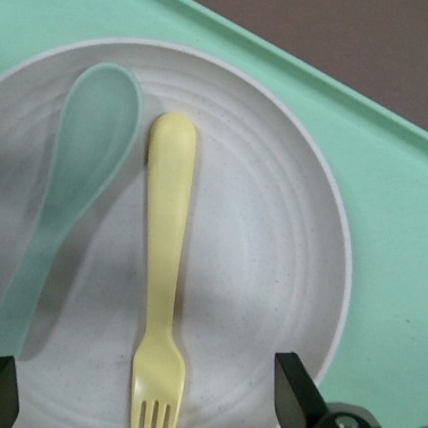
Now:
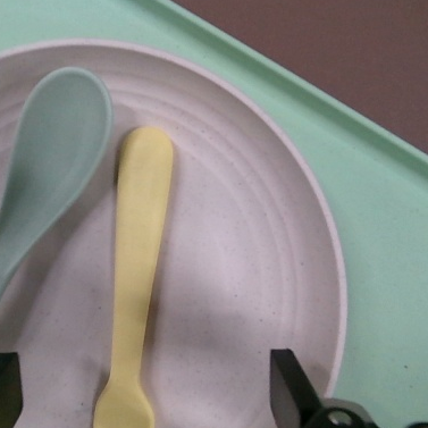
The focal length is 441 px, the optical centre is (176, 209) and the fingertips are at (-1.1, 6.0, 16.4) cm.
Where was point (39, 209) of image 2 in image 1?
[80, 188]
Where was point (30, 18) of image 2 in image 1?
[65, 19]
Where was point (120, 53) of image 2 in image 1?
[148, 49]
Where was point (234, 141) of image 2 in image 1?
[250, 123]
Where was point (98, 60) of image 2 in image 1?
[128, 56]
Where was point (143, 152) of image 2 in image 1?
[170, 136]
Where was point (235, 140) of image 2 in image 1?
[251, 122]
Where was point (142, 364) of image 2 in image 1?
[173, 321]
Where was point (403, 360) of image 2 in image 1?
[403, 315]
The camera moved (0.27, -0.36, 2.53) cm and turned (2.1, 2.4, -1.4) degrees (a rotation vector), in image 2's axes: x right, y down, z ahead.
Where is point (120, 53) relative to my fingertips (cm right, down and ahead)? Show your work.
Match in image 1: (148, 49)
Lens distortion: small
With the camera's turn undone = (148, 49) rotated by (-2.1, -2.4, 1.4) degrees = (134, 66)
Parallax in x = 134 - 120 = 14 px
Pixels from centre = 134 - 176 = -42 px
Depth = (focal length * move right - pixels from centre * move ahead) / parallax = (441 * 0.27 - (-42) * 2.53) / 14 = (119.07 - (-106.26)) / 14 = 225.33 / 14 = 16.1 cm
Right of the camera = (x - centre x) * depth / focal length = (120 - 176) * 16.1 / 441 = -2.0 cm
Down from the camera = (y - centre y) * depth / focal length = (53 - 209) * 16.1 / 441 = -5.7 cm
From the fingertips = (right, down, depth) - fingertips = (-2.0, -5.7, 16.1) - (-1.1, 6.0, 16.4) = (-0.9, -11.7, -0.3) cm
Is that point where the fingertips would close? no
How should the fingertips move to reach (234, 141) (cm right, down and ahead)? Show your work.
Match in image 1: (250, 123)
Lens distortion: small
With the camera's turn undone = (250, 123) rotated by (-2.1, -2.4, 1.4) degrees = (233, 142)
Parallax in x = 233 - 234 = -1 px, too small to triangulate
Depth: about 18.1 cm
Right of the camera = (x - centre x) * depth / focal length = (234 - 176) * 18.1 / 441 = 2.4 cm
Down from the camera = (y - centre y) * depth / focal length = (141 - 209) * 18.1 / 441 = -2.8 cm
From the fingertips = (right, down, depth) - fingertips = (2.4, -2.8, 18.1) - (-1.1, 6.0, 16.4) = (3.5, -8.8, 1.7) cm
Is that point where the fingertips would close? no
